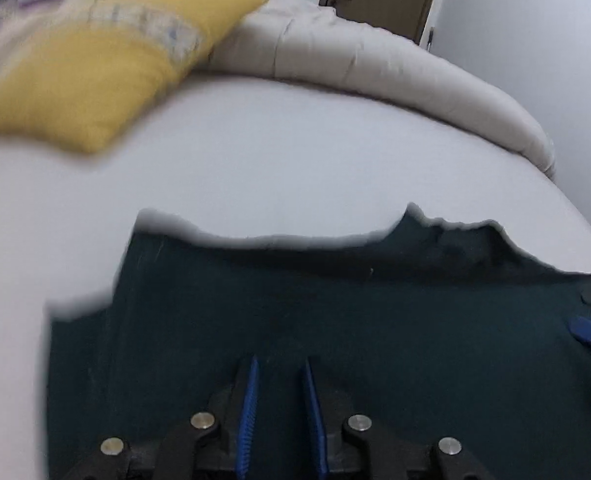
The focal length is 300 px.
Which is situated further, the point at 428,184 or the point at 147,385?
the point at 428,184

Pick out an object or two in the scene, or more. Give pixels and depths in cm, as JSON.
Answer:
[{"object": "rolled duvet", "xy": [400, 71], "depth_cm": 48.8}]

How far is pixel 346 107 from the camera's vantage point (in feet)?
1.463

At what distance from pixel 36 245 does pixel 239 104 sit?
30.2cm

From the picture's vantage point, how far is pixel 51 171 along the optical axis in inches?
8.09

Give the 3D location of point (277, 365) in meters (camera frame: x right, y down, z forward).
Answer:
(-0.007, 0.048, 0.109)

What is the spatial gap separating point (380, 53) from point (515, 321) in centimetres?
51.5

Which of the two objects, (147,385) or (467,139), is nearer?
(147,385)

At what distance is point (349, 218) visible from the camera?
21.8 centimetres

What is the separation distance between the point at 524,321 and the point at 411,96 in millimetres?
504

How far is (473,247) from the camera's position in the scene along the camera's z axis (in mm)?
207

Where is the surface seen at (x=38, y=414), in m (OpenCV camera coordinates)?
(-0.111, 0.070, 0.076)

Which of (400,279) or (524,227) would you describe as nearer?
(400,279)

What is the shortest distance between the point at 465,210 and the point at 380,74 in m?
0.353

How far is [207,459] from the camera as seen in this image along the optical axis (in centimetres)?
5.7

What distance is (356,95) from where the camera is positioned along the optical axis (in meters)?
0.529

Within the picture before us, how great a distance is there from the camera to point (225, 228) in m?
0.184

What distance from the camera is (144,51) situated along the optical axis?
268 millimetres
